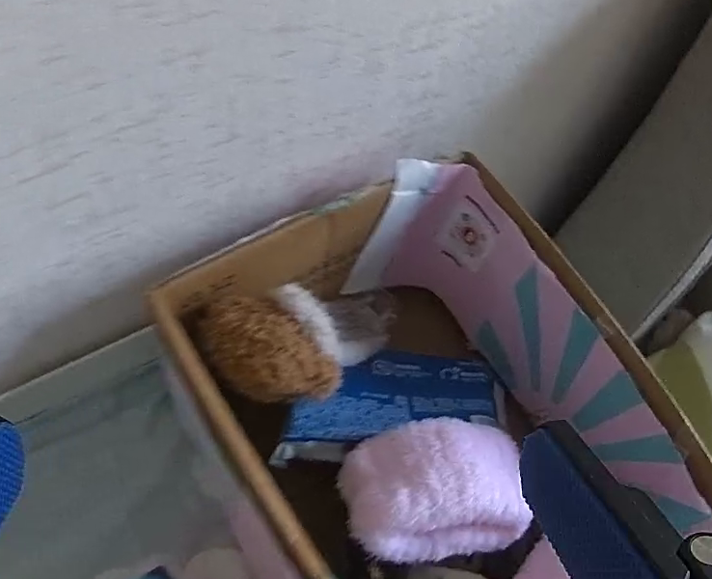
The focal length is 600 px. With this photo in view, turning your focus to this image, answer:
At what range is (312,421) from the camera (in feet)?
0.885

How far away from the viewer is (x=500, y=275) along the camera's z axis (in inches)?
11.45

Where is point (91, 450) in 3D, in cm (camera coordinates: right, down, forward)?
(-13.1, 8.1, 26.9)

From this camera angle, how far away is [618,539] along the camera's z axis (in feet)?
0.259

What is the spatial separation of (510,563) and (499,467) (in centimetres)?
6.0

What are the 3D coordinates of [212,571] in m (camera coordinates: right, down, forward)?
(-0.065, 0.135, 0.255)

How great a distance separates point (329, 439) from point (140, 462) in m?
0.096

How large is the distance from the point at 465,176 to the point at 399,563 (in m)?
0.187

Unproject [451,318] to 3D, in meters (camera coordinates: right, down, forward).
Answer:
(0.054, 0.016, 0.333)

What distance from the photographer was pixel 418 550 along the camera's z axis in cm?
24.6

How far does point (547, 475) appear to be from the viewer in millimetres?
102

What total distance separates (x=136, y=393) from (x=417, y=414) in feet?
0.475

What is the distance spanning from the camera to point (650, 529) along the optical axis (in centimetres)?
7.9

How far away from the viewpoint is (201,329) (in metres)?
0.247

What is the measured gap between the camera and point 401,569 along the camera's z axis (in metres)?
0.264

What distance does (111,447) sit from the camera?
0.273 meters

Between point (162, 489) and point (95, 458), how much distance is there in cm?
3.8
